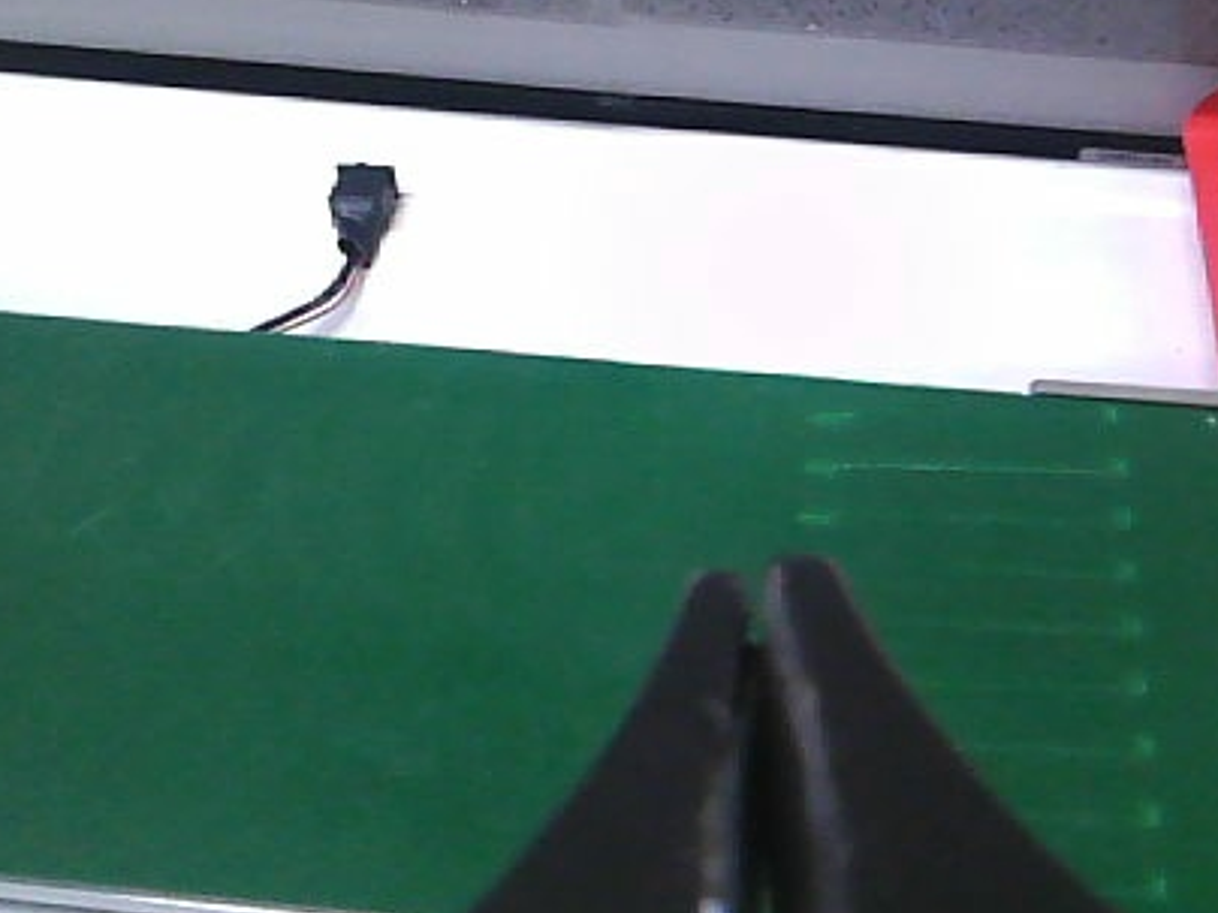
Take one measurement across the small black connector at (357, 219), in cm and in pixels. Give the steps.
Physical size ≈ 3.3 cm
Edges: (347, 256), (374, 167)
Size in the image = sqrt((374 - 347)^2 + (256 - 167)^2) = 93 px
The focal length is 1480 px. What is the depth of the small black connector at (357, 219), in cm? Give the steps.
Distance from the camera = focal length * physical size / size in the image = 1480 * 3.3 / 93 = 52.5 cm
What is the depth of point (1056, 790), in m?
0.312
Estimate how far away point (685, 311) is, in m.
0.500
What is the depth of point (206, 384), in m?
0.387
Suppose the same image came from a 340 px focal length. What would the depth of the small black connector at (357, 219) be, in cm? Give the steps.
Distance from the camera = focal length * physical size / size in the image = 340 * 3.3 / 93 = 12.1 cm
